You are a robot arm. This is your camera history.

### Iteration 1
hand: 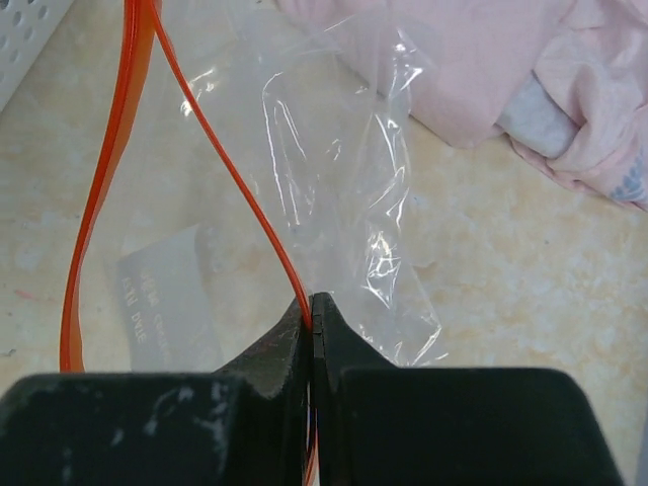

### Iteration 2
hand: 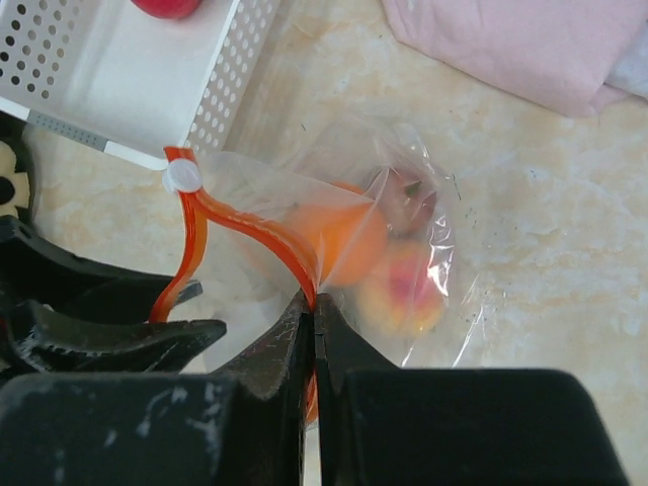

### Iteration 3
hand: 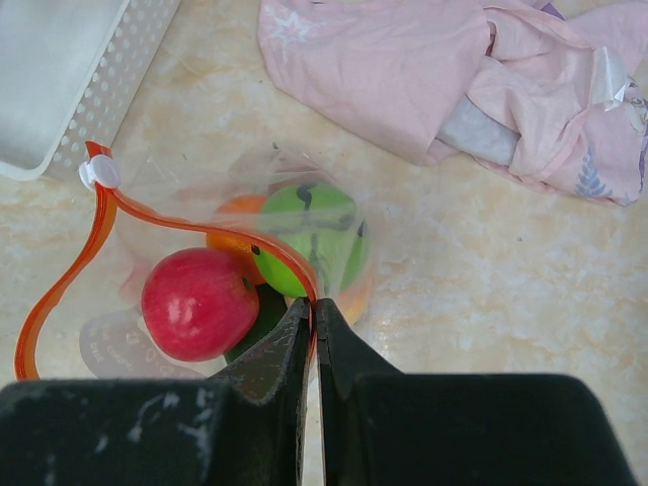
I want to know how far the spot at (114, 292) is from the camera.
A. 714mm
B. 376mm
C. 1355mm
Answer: B
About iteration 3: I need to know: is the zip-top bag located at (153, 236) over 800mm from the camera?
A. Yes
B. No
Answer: B
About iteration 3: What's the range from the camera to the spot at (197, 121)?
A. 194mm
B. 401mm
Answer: B
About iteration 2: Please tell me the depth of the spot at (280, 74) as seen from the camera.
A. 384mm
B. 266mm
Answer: A
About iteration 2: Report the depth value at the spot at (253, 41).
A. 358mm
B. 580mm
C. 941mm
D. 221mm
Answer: A
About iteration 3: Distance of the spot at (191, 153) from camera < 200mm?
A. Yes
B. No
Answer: B
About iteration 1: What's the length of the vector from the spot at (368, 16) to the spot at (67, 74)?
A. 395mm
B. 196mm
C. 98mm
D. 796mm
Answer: B
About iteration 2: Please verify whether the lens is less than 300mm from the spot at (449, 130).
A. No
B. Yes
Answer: A
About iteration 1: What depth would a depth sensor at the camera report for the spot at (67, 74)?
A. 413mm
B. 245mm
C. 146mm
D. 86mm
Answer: B
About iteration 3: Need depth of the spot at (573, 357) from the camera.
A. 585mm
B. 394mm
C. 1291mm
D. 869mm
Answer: B
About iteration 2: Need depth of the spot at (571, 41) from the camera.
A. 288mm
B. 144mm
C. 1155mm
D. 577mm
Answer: A
